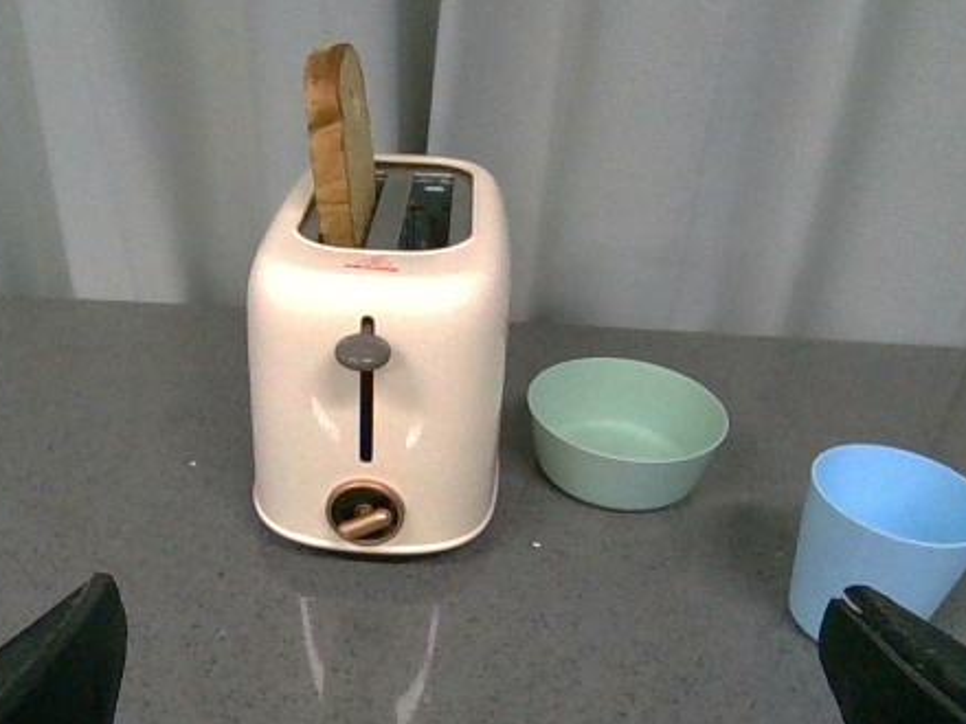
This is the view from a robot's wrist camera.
Grasp planning: width of the mint-green bowl @ (631, 431)?
Answer: Something like 11 cm.
Compute the depth of the mint-green bowl @ (631, 431) in camera coordinates.
Answer: The mint-green bowl @ (631, 431) sits about 58 cm away.
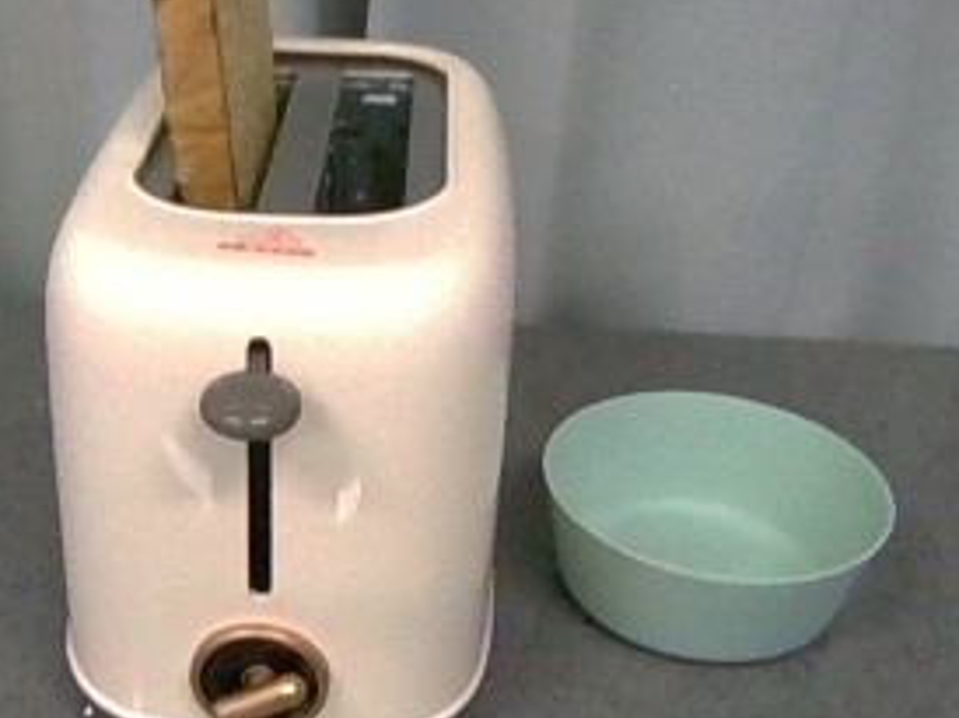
Compute the depth of the mint-green bowl @ (715, 523) in camera coordinates.
Answer: The mint-green bowl @ (715, 523) sits about 54 cm away.
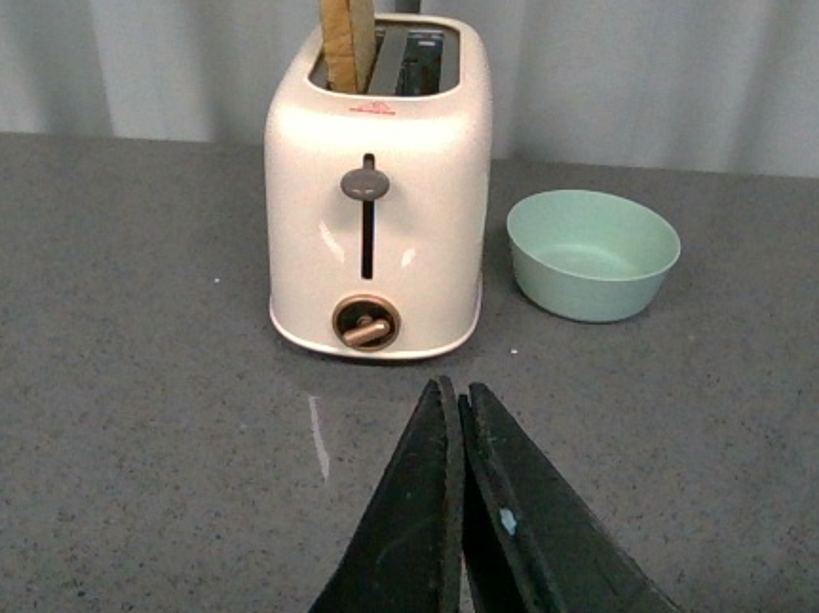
Compute the depth of the mint-green bowl @ (593, 255) in camera coordinates.
Answer: The mint-green bowl @ (593, 255) sits about 58 cm away.
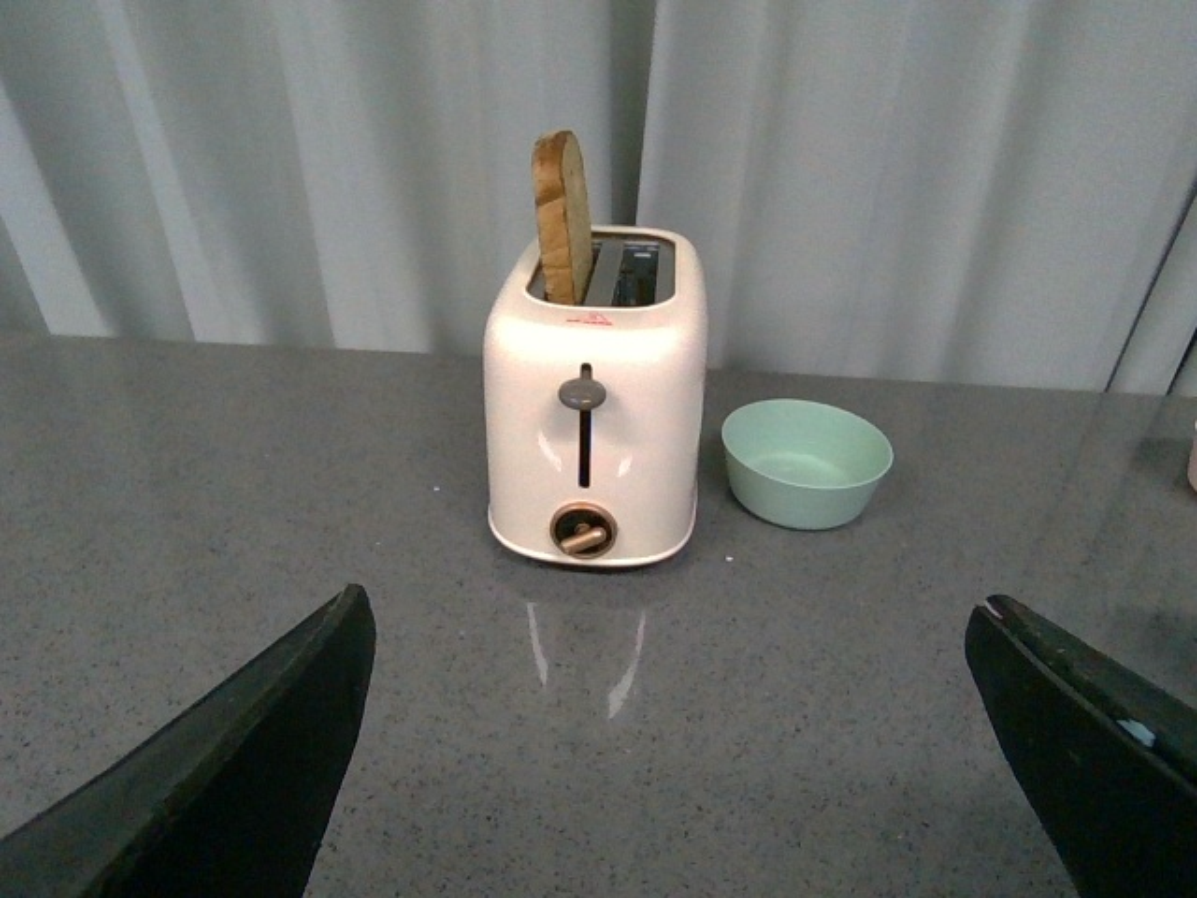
Compute the depth of the mint-green bowl @ (808, 463) in camera coordinates.
Answer: The mint-green bowl @ (808, 463) sits about 58 cm away.
